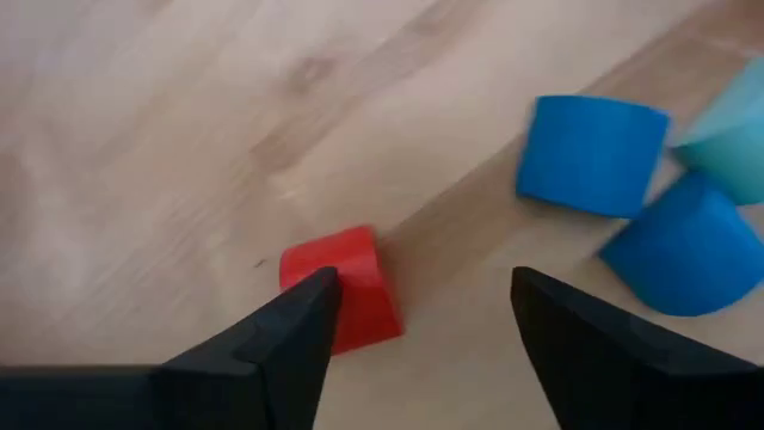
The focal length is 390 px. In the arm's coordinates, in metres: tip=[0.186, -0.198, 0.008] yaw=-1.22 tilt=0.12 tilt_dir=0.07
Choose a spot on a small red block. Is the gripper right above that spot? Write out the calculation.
Small red block: at (349, 284)
Going straight down, the gripper lands at: (413, 261)
Error right in the picture ≈ -0.021 m
Error up in the picture ≈ 0.001 m
Picture right, in the arm's axes = (cos(yaw), sin(yaw)) = (cos(-1.22), sin(-1.22)) = (0.344, -0.939)
Picture up, in the arm's axes = (-sin(yaw), cos(yaw)) = (0.939, 0.344)
Move = error right × picture right + error up × picture up = -0.021 × (0.344, -0.939) + 0.001 × (0.939, 0.344) = (-0.006, 0.020) m
Goal = tip + move = (0.186, -0.198) + (-0.006, 0.020) = (0.180, -0.178) m
Distance to move = √((-0.006)² + 0.020²) = 0.021 m
Lined up (within 0.02 m)? 0.021 ≥ 0.02, so no
